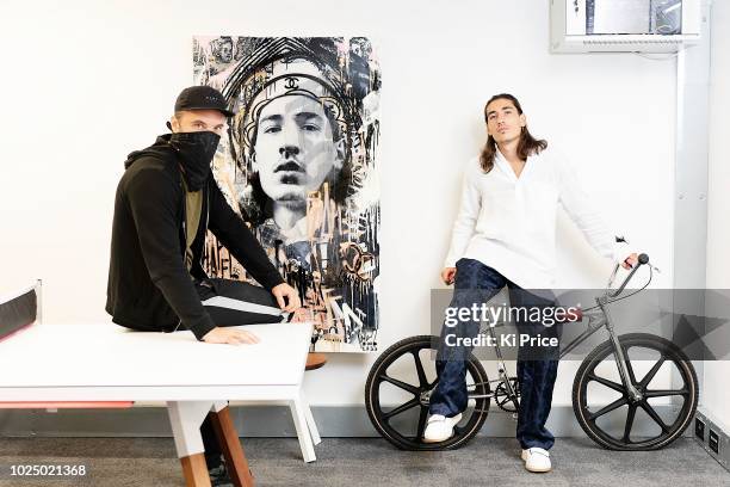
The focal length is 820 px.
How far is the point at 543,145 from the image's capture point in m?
3.45

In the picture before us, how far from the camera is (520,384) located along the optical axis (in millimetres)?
3500

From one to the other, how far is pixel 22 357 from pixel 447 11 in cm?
228

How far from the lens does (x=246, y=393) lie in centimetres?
200

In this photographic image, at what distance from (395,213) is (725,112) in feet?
4.77

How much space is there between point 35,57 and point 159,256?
1641 mm

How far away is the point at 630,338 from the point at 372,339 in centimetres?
111

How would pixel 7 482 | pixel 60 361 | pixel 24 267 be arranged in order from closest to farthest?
1. pixel 60 361
2. pixel 7 482
3. pixel 24 267

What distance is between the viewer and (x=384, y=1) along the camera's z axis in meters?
3.58

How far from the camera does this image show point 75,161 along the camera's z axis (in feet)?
12.0

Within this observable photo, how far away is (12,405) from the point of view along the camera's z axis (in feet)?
6.64

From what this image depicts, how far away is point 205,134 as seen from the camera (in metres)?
2.78

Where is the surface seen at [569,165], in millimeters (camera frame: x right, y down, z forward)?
(871, -333, 3475)

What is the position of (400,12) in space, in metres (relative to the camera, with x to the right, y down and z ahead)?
(0.15, -1.01, 3.58)

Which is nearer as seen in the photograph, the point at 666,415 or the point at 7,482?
the point at 7,482

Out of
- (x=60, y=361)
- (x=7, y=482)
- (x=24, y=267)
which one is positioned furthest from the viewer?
(x=24, y=267)

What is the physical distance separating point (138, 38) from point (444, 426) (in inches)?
83.5

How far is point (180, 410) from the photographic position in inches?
88.5

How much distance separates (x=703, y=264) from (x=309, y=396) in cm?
187

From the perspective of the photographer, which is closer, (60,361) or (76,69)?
(60,361)

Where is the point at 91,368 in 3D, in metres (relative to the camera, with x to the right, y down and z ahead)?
(-0.73, 0.33, 2.18)

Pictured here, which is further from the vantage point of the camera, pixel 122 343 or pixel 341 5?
pixel 341 5

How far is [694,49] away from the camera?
3.56m
